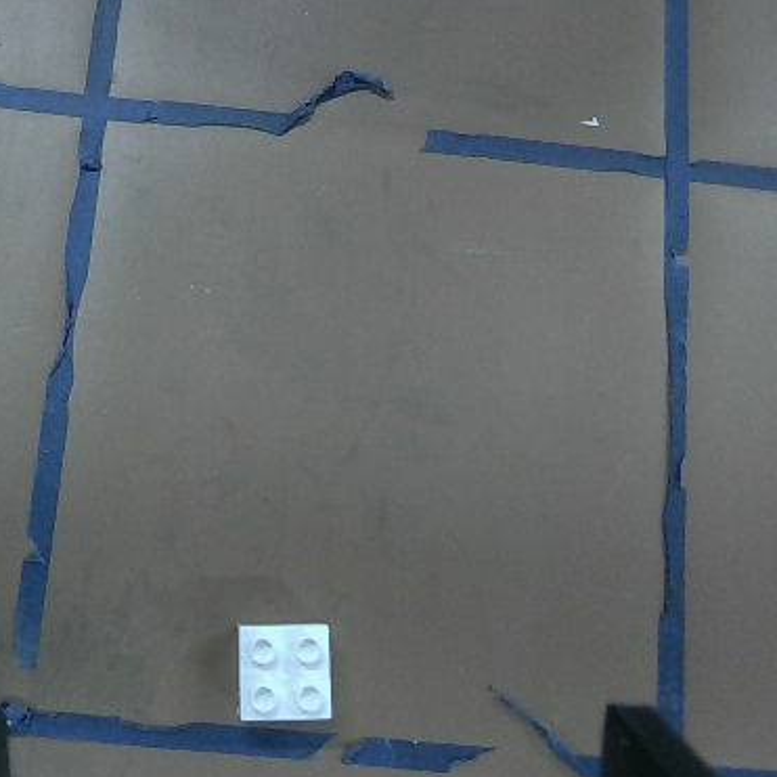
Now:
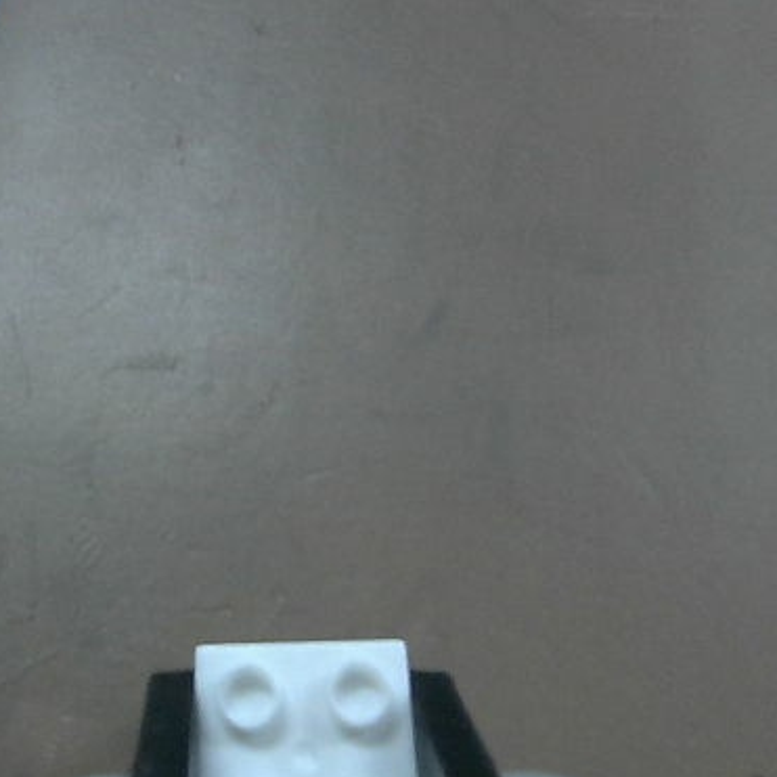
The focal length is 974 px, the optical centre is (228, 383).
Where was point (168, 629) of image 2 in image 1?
[216, 622]
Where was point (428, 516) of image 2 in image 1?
[344, 562]
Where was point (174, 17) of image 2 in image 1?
[203, 247]
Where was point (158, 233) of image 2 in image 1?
[200, 398]
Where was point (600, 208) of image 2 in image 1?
[443, 384]
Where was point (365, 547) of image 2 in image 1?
[313, 578]
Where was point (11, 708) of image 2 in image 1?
[142, 661]
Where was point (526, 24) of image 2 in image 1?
[412, 257]
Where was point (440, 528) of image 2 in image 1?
[350, 568]
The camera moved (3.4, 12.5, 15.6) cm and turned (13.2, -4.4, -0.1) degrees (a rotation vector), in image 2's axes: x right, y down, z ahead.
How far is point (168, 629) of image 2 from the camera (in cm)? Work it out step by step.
Match in image 1: (216, 622)
Lens distortion: small
With the camera's turn undone = (216, 622) rotated by (-13.2, 4.4, 0.1) degrees = (293, 880)
Shift in y = 880 - 629 = 251 px
Pixels from centre = 880 - 383 = 497 px
Depth = (focal length × move down - pixels from centre × move ahead) / shift = (974 × 12.5 - 497 × 15.6) / 251 = (12175 - 7753.2) / 251 = 4421.8 / 251 = 17.6 cm
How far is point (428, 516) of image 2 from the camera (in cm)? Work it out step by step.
Match in image 1: (344, 562)
Lens distortion: small
With the camera's turn undone = (344, 562) rotated by (-13.2, 4.4, 0.1) degrees = (432, 813)
Shift in y = 813 - 516 = 297 px
Pixels from centre = 813 - 383 = 430 px
Depth = (focal length × move down - pixels from centre × move ahead) / shift = (974 × 12.5 - 430 × 15.6) / 297 = (12175 - 6708) / 297 = 5467 / 297 = 18.4 cm
